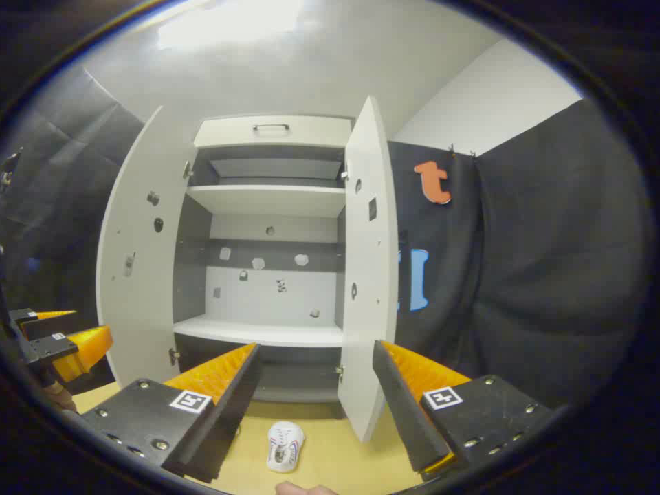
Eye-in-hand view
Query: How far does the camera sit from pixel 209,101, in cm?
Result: approximately 146.7 cm
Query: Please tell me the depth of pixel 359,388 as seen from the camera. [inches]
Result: approximately 13.7 in
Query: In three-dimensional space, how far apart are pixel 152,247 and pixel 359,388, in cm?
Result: approximately 57.1 cm
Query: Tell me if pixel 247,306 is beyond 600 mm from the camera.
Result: yes
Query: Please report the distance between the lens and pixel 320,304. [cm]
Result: approximately 82.1 cm
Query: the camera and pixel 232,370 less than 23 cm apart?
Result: yes
